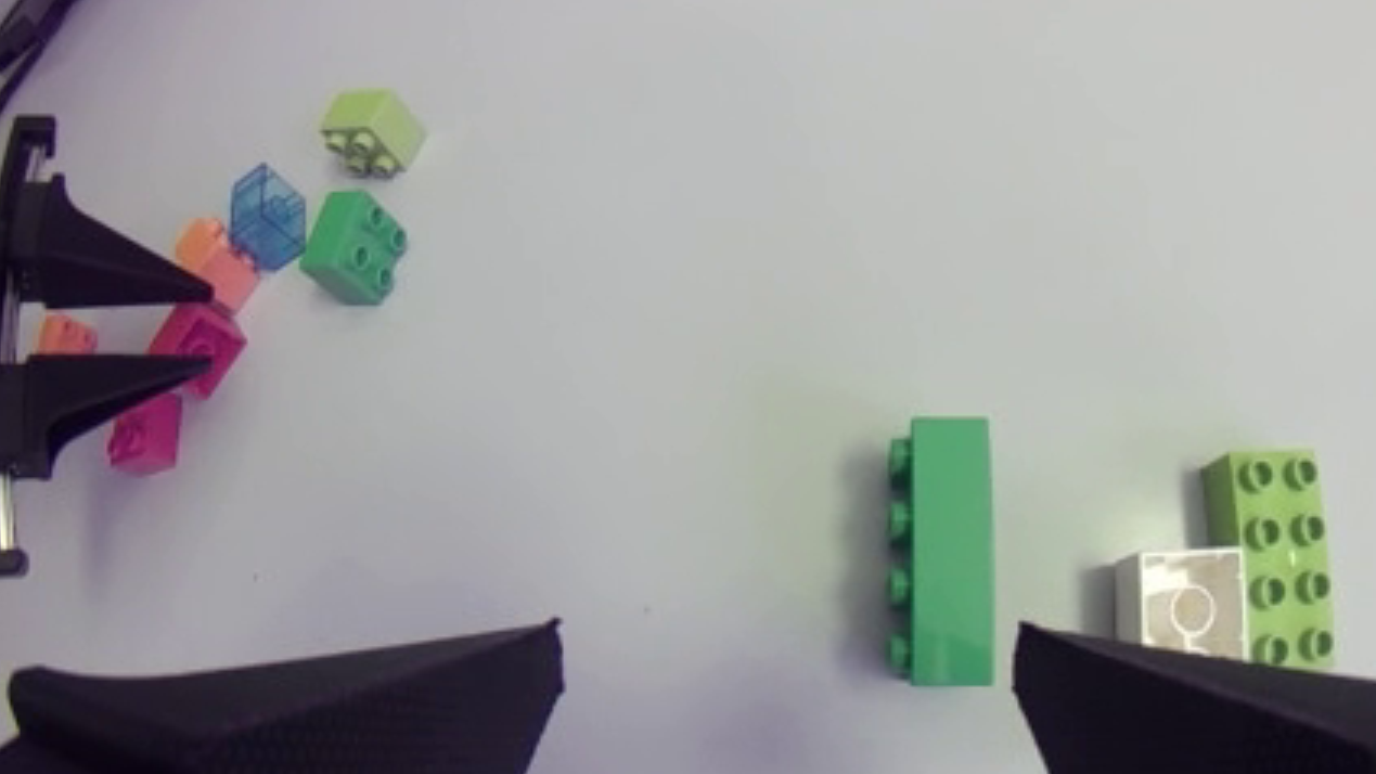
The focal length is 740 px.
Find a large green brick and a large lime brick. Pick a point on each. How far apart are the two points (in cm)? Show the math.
Large green brick: pixel (944, 544), depth ≈ 16.5 cm
Large lime brick: pixel (1283, 541), depth ≈ 16.8 cm
Difference in the image plane ≈ 9.7 cm
Depth difference = 16.8 − 16.5 = 0.3 cm
Straight-line distance = √(difference in the image plane² + depth difference²) = √(9.7² + 0.3²) = 9.7 cm
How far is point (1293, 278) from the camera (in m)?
0.207
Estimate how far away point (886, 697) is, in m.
0.187
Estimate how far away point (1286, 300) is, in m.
0.205
